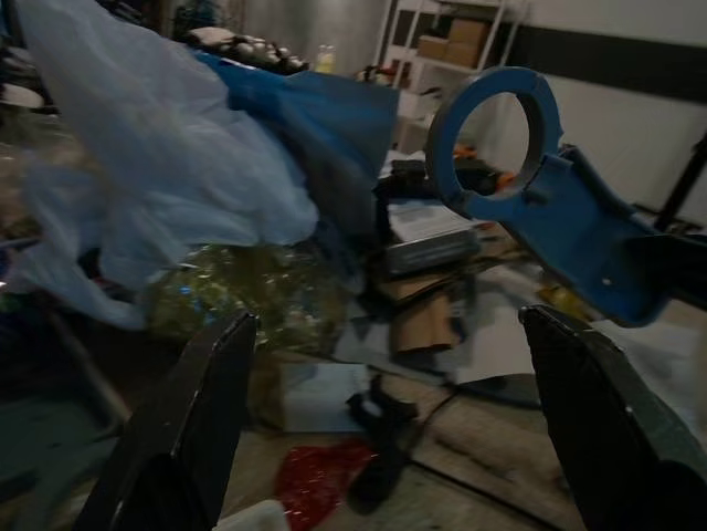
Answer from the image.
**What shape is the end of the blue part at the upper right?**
A round ring

**Where along the depth axis is the surface at [206, 280], counting from the camera?**
9 in

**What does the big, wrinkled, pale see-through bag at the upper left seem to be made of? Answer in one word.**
Plastic

**Tell me how far into the scene the small red scrap at [315, 485] sits, measured from the camera.**
9 in

**I'm trying to tell which is farther from the camera, the surface at [252, 498] or the surface at [401, 237].**
The surface at [401, 237]

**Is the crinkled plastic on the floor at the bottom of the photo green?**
No, it's red.

